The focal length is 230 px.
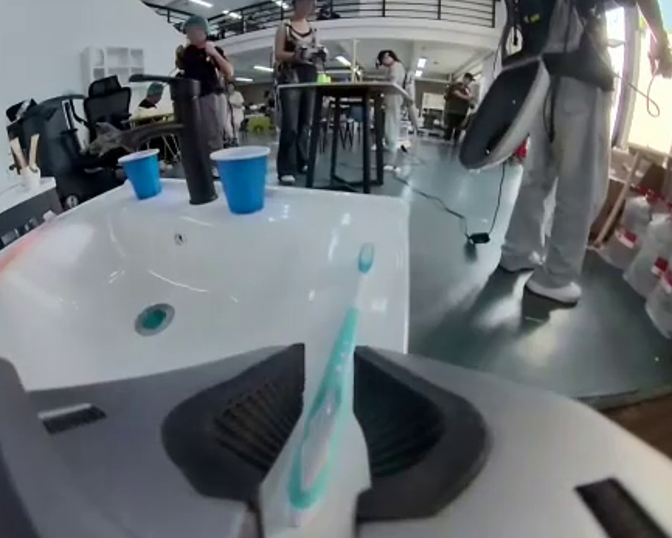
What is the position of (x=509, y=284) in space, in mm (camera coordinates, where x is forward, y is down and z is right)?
(895, 91, 755)

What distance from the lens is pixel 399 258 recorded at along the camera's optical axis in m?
0.21

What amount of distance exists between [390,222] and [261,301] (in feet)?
0.55

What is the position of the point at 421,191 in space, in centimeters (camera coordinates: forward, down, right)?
(174.6, -61.2, 69.6)

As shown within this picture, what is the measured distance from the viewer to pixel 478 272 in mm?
968

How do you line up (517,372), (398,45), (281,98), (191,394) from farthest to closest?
(398,45)
(281,98)
(517,372)
(191,394)

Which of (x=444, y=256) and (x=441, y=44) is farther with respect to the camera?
(x=441, y=44)

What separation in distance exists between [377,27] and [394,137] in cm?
310.4

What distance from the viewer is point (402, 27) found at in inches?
124.20

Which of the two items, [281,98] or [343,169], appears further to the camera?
[343,169]

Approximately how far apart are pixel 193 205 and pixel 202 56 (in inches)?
84.44

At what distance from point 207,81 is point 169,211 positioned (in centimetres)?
211.0

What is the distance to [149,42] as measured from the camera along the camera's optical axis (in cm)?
200.1

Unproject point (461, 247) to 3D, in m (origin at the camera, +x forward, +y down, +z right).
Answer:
(1.129, -0.098, 0.654)

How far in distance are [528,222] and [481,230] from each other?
463 millimetres

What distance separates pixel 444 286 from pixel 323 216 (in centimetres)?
78.7

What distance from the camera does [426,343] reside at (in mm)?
701

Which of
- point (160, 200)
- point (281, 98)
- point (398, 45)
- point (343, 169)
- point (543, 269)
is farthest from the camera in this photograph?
point (398, 45)

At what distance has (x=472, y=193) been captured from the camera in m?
1.80

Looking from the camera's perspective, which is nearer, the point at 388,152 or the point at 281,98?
the point at 281,98

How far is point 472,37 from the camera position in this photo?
9.686 feet

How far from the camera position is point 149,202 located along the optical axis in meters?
0.32

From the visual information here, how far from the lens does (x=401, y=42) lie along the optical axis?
3.55 m
